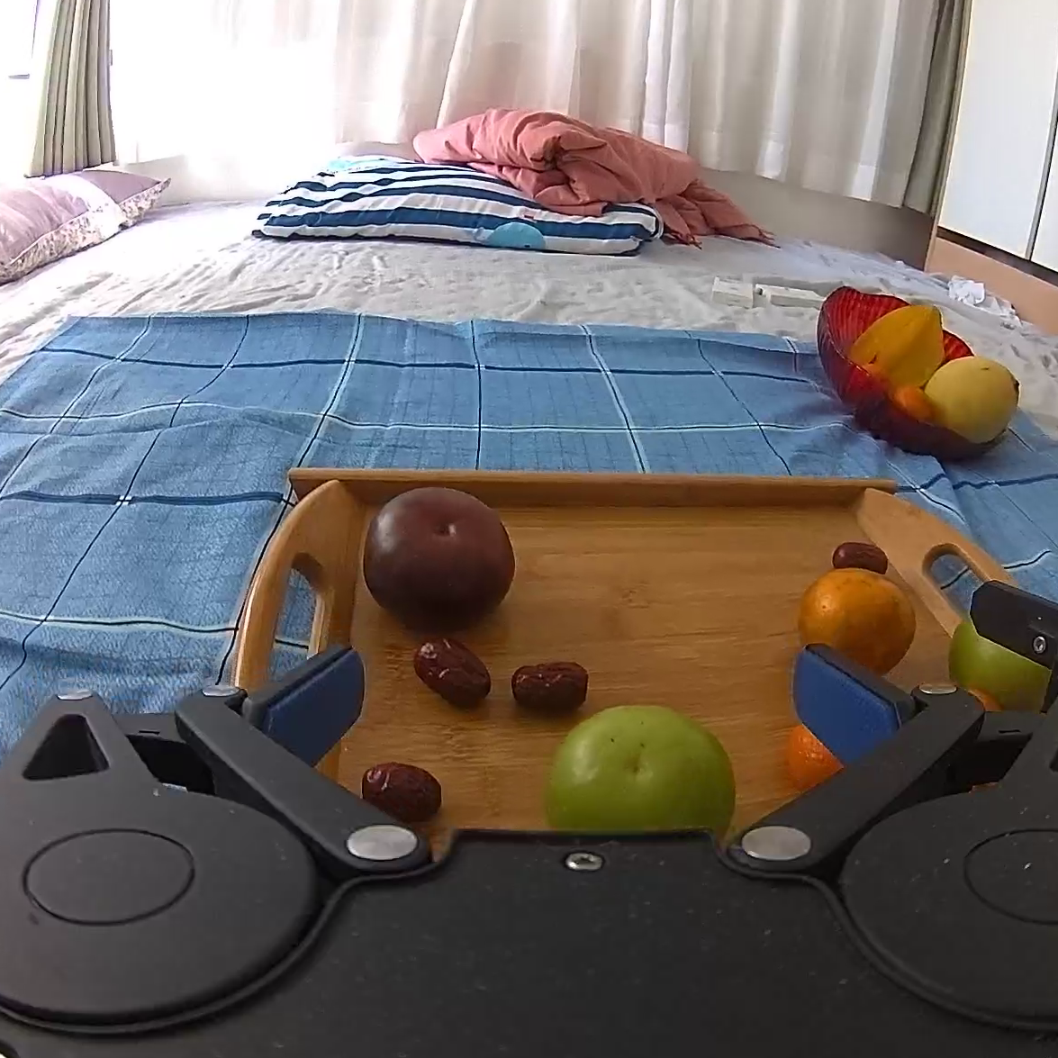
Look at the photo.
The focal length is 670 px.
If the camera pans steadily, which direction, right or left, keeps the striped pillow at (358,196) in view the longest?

Left

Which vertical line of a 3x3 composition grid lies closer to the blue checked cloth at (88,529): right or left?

Left

